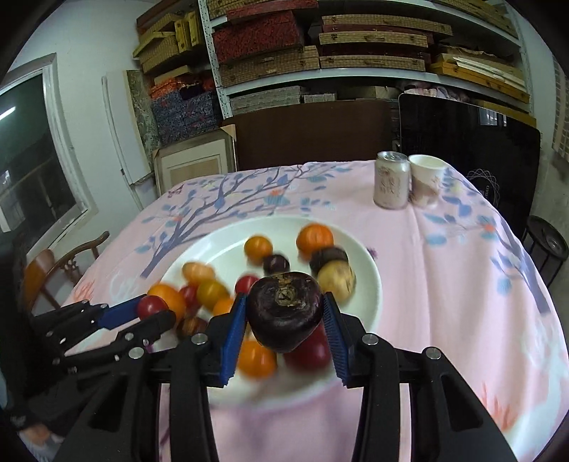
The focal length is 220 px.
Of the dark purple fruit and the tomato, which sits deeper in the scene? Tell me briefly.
The farther one is the tomato.

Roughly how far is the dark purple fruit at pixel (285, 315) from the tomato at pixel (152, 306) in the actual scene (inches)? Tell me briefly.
4.9 in or so.

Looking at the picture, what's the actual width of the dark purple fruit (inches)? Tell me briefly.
I'd estimate 1.6 in.

